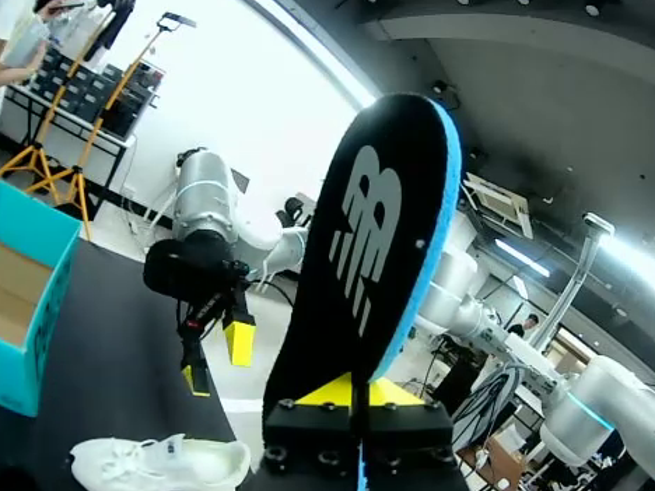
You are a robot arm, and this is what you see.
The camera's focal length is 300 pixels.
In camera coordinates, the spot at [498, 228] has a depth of 16 ft.
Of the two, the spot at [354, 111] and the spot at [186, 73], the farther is the spot at [354, 111].
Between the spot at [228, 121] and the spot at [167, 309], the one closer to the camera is the spot at [167, 309].
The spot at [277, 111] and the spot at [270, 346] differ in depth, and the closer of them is the spot at [270, 346].
